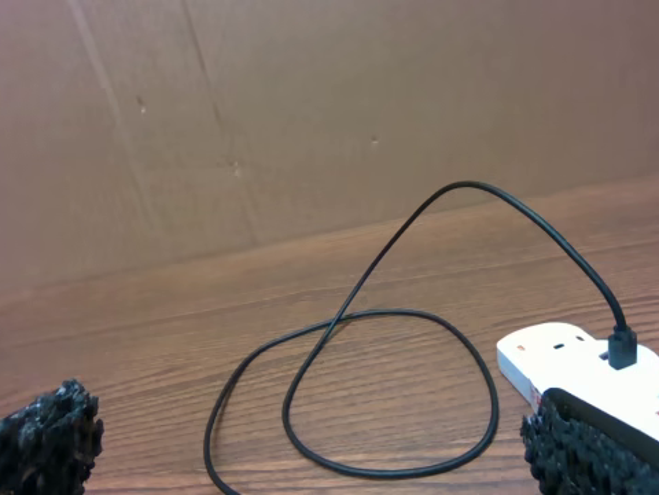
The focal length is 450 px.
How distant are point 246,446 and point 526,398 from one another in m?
0.202

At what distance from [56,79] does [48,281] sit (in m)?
0.319

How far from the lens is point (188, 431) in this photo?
354 millimetres

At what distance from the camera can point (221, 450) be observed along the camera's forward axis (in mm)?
330

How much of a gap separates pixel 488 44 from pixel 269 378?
45.2 cm

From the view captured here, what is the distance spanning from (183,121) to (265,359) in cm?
35.0

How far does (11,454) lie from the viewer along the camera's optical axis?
0.222ft

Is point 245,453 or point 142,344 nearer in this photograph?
point 245,453

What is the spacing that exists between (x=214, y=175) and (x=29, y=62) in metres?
0.274

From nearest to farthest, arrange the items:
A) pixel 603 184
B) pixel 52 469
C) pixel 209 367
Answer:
pixel 52 469
pixel 209 367
pixel 603 184

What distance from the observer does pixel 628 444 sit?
6.9 centimetres

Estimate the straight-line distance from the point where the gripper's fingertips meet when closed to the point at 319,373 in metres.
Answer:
0.294

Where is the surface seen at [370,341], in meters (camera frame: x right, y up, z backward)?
(0.036, -0.085, -0.403)

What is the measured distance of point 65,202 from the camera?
64.7 centimetres

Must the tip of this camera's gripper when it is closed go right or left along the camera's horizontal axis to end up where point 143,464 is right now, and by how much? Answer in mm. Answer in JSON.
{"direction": "left", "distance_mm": 139}

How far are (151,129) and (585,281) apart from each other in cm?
54.4

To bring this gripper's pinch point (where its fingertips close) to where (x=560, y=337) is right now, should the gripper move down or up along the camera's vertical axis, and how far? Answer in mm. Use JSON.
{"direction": "down", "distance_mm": 30}

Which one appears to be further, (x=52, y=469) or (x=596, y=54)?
(x=596, y=54)

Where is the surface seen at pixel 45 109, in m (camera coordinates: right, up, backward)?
(-0.384, 0.187, -0.591)

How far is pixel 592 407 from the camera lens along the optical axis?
0.267ft

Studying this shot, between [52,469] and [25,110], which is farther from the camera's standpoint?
[25,110]

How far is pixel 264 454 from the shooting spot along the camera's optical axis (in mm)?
318

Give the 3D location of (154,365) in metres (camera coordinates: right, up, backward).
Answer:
(-0.176, -0.118, -0.444)

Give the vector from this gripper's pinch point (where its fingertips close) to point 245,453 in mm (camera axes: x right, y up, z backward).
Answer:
(-60, -115, -228)

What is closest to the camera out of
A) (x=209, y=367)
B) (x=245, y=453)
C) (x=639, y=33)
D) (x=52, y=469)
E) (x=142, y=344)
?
(x=52, y=469)

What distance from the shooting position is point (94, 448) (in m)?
0.093

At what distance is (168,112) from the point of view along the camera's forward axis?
0.584m
